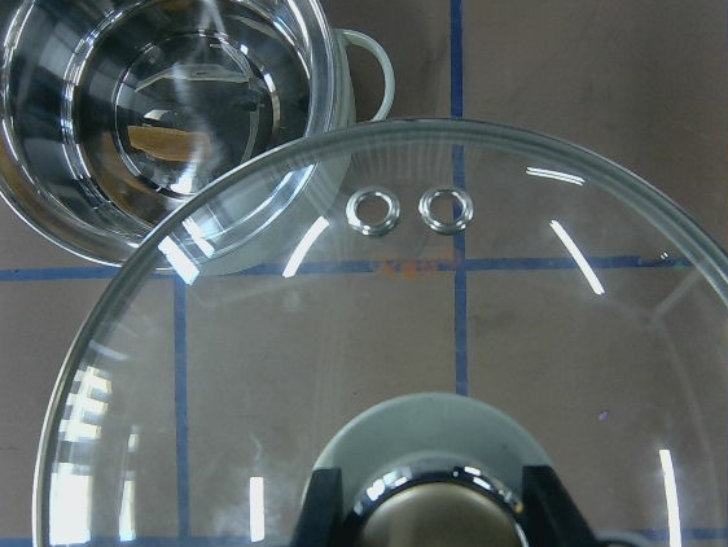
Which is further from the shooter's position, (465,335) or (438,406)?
(465,335)

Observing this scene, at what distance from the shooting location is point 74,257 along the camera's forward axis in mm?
528

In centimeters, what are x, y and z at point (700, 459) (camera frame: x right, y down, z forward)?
(25.5, 14.1, 44.1)

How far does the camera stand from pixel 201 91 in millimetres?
475

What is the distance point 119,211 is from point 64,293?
0.128m

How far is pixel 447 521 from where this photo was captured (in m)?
0.131

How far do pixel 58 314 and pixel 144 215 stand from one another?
5.54 inches

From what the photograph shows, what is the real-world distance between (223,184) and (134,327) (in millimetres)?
58

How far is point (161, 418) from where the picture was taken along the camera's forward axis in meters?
0.220

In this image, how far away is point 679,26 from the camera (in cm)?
49.1

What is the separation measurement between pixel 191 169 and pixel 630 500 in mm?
419

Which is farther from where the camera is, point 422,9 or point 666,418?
point 422,9

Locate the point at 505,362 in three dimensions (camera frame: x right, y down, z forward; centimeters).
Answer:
(11.6, 7.3, 48.6)

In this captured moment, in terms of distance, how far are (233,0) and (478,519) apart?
43.2 cm

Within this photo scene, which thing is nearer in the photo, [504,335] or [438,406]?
[438,406]

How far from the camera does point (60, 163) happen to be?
433 millimetres

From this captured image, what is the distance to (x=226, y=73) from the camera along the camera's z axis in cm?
47.2

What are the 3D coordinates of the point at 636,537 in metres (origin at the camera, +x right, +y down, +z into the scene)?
(0.193, 0.187, 0.414)

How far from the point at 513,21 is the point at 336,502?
0.468 meters

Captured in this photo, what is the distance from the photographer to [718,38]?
0.489 meters

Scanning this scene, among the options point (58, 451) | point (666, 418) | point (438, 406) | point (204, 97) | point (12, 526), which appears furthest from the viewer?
point (12, 526)

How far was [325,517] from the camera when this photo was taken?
0.421ft

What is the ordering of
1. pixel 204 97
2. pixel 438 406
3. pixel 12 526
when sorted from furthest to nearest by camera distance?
1. pixel 12 526
2. pixel 204 97
3. pixel 438 406
